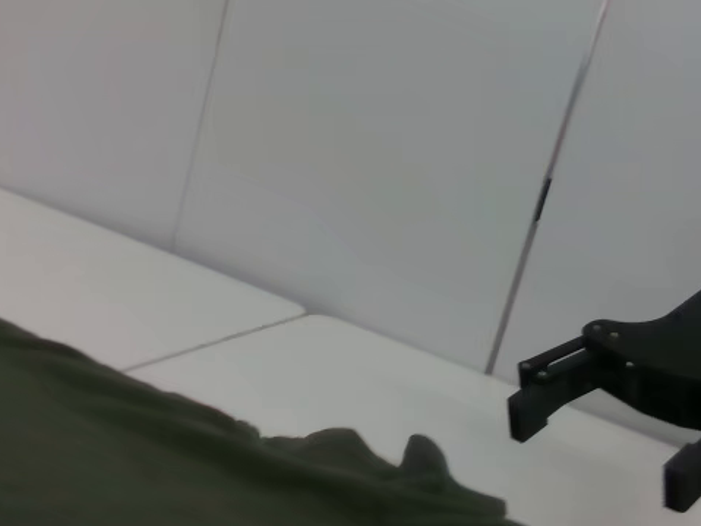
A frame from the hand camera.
Prompt: Give me the depth of the shirt at column 60, row 466.
[a] 128 cm [b] 214 cm [c] 46 cm [d] 77 cm
Response: c

Prompt: i need the depth for point column 520, row 115
[a] 225 cm [b] 82 cm [c] 373 cm [d] 136 cm
Response: b

Prompt: Along the viewing direction, how far away is point column 508, row 151?
[a] 83 cm [b] 43 cm
Response: a

Prompt: What's the distance from my viewpoint to point column 16, row 27?
[a] 100 cm [b] 26 cm [c] 51 cm
Response: a

Prompt: Is point column 119, row 182 nearer to the camera than point column 315, row 368, or the other way round?
[a] point column 119, row 182 [b] point column 315, row 368
Response: b

Prompt: How much distance separates the camera from point column 164, row 430?
[a] 168 cm [b] 114 cm [c] 77 cm [d] 52 cm
Response: d

Prompt: What's the distance from my viewpoint to point column 603, row 308?
[a] 38 cm [b] 81 cm
Response: b

